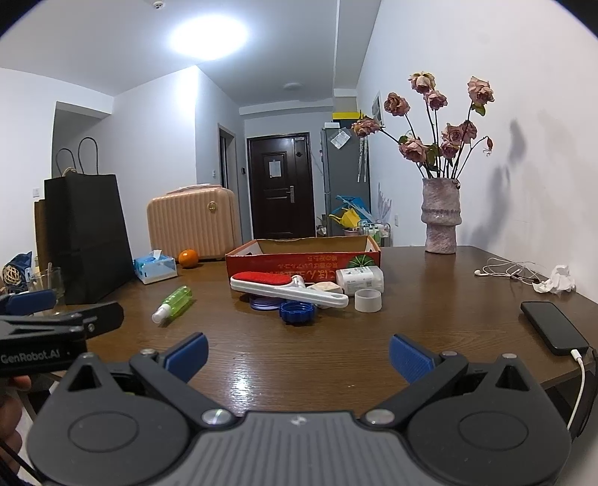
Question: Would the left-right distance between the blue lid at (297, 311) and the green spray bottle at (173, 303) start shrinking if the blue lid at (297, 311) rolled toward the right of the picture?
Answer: no

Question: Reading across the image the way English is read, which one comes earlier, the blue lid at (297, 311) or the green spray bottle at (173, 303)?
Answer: the green spray bottle

